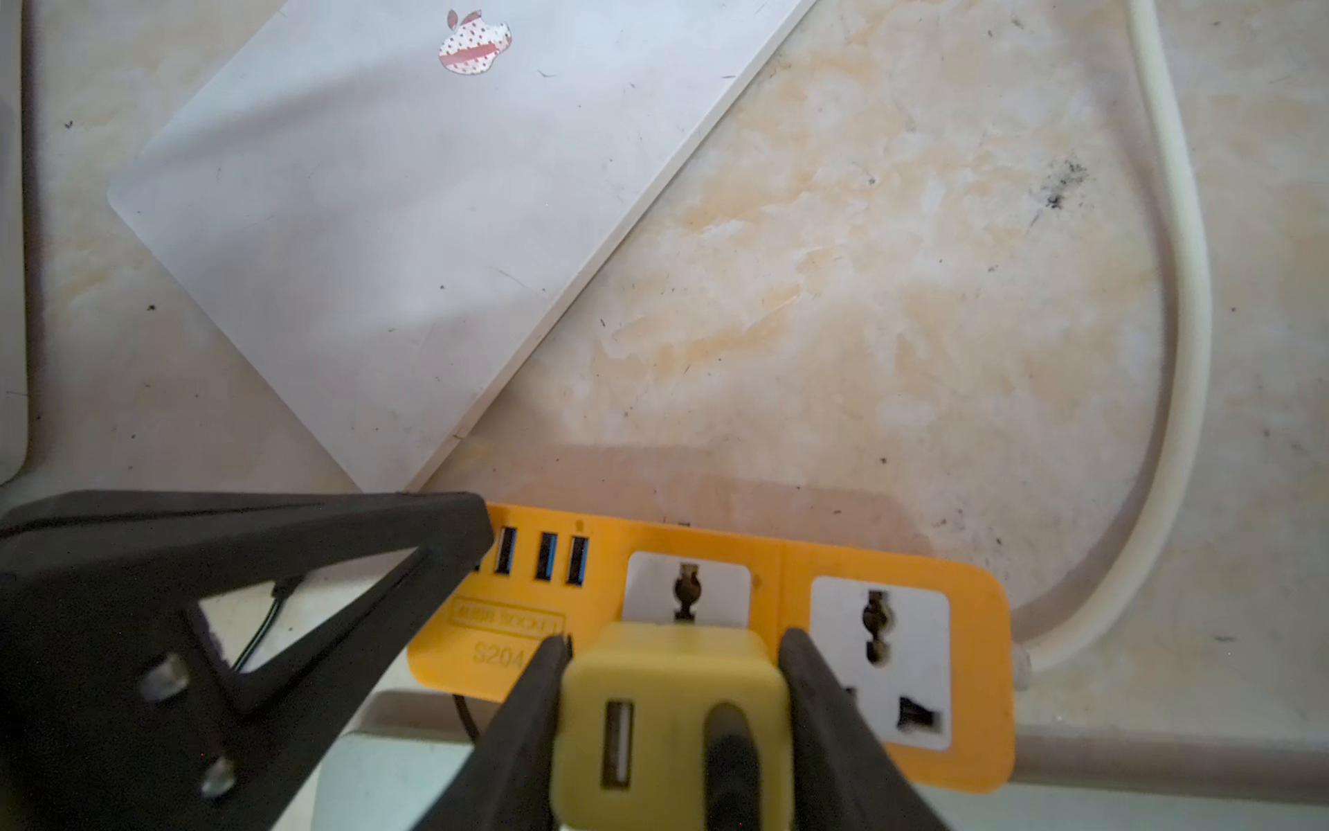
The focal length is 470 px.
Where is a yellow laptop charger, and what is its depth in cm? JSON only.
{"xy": [674, 690], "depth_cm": 8.1}
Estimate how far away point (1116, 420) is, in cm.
15.1
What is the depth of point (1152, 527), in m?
0.141
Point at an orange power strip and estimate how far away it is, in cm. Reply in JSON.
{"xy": [783, 577], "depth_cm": 12.6}
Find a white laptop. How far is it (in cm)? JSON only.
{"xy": [373, 237], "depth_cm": 18.8}
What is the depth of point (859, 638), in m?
0.120
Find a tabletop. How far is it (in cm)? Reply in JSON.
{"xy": [861, 289], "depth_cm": 17.2}
